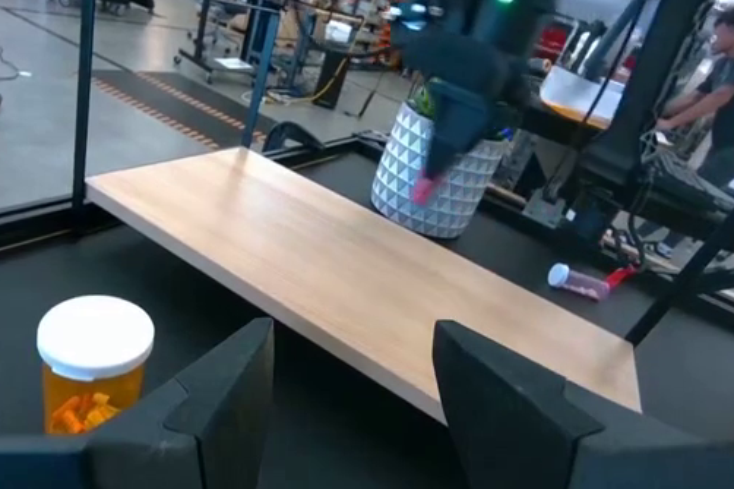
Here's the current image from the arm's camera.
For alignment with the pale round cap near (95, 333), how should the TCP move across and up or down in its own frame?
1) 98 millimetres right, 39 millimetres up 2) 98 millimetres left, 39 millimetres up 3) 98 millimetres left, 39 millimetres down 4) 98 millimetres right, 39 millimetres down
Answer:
3) 98 millimetres left, 39 millimetres down
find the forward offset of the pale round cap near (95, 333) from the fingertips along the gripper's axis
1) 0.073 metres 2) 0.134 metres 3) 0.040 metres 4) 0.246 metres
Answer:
1) 0.073 metres
